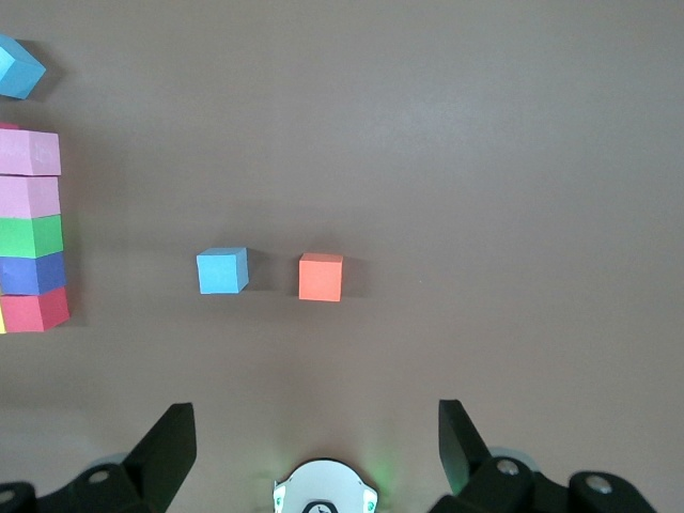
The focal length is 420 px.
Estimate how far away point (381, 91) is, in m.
0.61
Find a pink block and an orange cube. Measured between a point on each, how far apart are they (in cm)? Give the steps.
Pink block: pixel (29, 154), depth: about 59.7 cm
Orange cube: pixel (319, 269), depth: about 61.0 cm
Difference in the image plane: about 45.4 cm
Depth difference = 61.0 - 59.7 = 1.3 cm
Straight-line distance = sqrt(difference in the image plane^2 + depth difference^2) = sqrt(45.4^2 + 1.3^2) = 45.4 cm
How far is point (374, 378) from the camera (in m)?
0.71
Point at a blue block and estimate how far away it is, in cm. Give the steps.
Position in the image: (221, 266)
Edges: (198, 271), (247, 270)
Size in pixels = sqrt((247 - 198)^2 + (271 - 270)^2) = 49 px
Physical size: about 7.3 cm
Depth = focal length * physical size / size in pixels = 420 * 7.3 / 49 = 62.6 cm
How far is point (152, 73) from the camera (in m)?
0.61
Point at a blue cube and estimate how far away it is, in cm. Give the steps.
Position in the image: (25, 277)
Edges: (31, 257), (34, 294)
Size in pixels = sqrt((34 - 31)^2 + (294 - 257)^2) = 37 px
Physical size: about 5.6 cm
Depth = focal length * physical size / size in pixels = 420 * 5.6 / 37 = 63.6 cm
